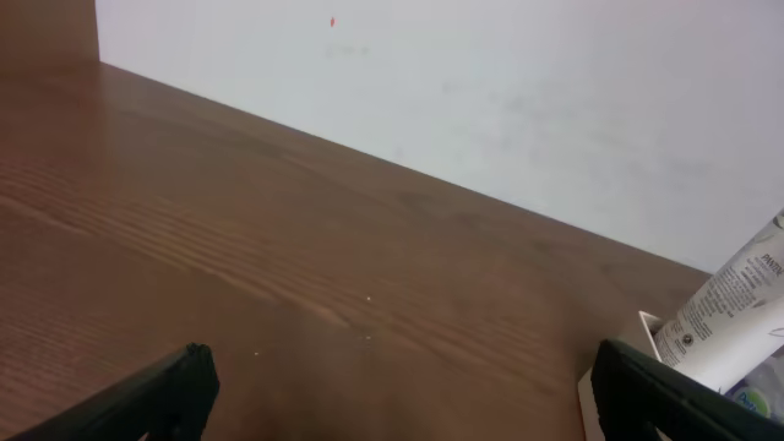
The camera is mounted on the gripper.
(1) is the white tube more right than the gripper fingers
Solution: Yes.
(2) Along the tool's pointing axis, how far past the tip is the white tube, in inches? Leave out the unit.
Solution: 4.2
